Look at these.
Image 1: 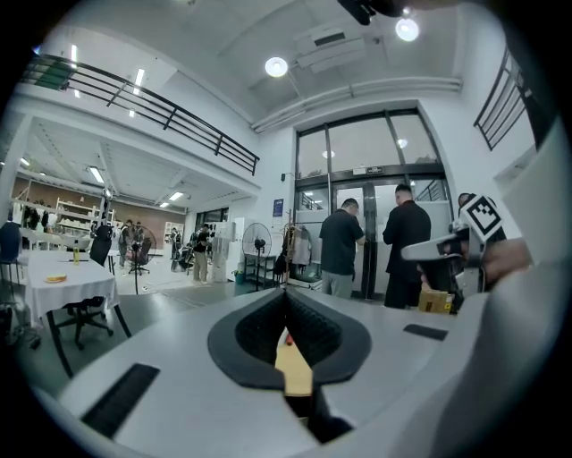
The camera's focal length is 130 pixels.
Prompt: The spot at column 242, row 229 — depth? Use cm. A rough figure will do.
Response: 339

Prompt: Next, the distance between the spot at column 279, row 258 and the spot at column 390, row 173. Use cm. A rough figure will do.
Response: 299

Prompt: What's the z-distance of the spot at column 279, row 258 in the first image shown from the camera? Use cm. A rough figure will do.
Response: 282

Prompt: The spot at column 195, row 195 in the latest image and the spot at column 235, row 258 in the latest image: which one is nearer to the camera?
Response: spot at column 235, row 258 in the latest image

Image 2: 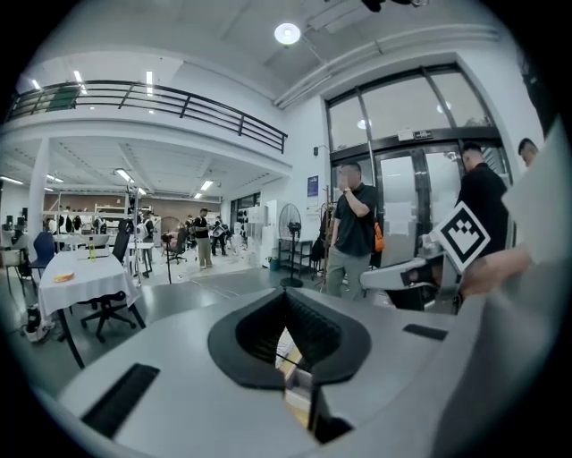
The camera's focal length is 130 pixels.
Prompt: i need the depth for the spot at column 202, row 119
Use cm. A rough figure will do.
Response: 200

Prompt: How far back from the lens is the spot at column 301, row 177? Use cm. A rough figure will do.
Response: 311

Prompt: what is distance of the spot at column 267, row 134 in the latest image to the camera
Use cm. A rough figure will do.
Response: 314

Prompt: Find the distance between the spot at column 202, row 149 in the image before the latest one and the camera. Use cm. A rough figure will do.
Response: 227

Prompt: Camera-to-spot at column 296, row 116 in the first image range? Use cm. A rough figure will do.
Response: 346

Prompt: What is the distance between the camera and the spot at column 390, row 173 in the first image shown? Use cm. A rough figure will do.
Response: 229

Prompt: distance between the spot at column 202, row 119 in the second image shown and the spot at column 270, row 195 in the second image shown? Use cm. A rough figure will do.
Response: 262

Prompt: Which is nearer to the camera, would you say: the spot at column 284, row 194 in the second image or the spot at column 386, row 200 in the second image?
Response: spot at column 386, row 200 in the second image

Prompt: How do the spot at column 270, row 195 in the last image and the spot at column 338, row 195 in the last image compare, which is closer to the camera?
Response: spot at column 338, row 195 in the last image

